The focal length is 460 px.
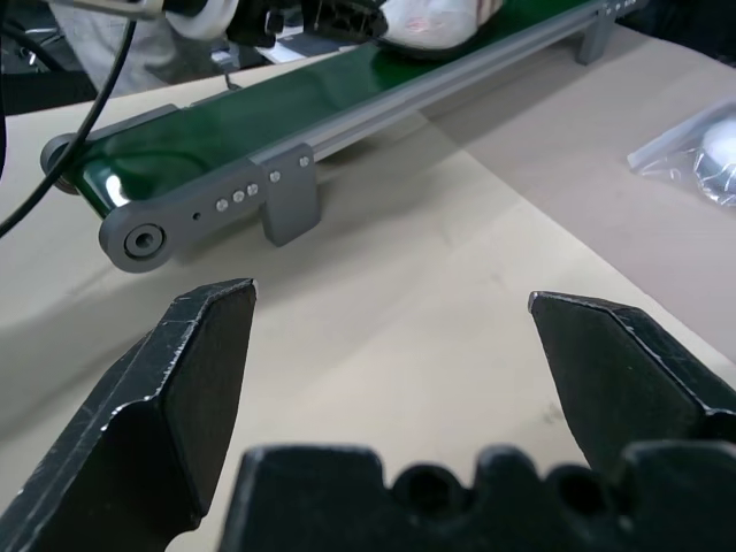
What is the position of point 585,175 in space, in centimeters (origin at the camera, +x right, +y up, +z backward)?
(18.1, 7.9, -37.0)

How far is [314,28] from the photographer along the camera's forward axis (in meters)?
0.27

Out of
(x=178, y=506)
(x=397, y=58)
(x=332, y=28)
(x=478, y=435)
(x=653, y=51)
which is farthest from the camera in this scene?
(x=653, y=51)

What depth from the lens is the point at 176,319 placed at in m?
0.07

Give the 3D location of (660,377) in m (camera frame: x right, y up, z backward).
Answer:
(0.042, -0.015, -0.064)

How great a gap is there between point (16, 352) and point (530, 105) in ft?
1.54

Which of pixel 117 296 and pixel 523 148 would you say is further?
pixel 523 148

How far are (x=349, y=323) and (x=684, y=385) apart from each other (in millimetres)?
213

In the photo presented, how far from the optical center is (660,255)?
303 millimetres

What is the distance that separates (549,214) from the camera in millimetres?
336

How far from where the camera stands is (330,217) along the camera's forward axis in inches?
13.16

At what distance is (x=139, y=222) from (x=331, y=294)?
0.12m

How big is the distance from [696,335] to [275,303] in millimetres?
246

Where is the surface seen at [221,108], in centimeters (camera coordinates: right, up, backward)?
(-10.0, 11.3, -31.3)

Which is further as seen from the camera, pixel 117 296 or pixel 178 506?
pixel 117 296

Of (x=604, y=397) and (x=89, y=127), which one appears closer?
(x=604, y=397)

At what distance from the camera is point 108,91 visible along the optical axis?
0.882 ft

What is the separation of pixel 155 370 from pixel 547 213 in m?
0.33

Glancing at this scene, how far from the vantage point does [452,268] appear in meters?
0.30

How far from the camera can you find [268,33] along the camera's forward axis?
0.26 metres

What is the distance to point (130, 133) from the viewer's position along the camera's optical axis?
0.29m

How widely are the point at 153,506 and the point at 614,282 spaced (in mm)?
295

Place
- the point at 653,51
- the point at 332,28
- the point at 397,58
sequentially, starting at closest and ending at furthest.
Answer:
the point at 332,28
the point at 397,58
the point at 653,51
